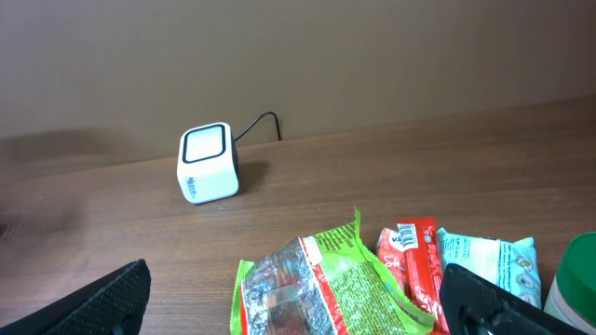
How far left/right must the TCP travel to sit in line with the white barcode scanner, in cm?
13.9 left
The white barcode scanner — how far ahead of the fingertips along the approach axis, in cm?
36.4
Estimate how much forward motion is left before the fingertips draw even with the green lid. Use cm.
5.4
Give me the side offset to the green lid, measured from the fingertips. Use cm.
15.3 right
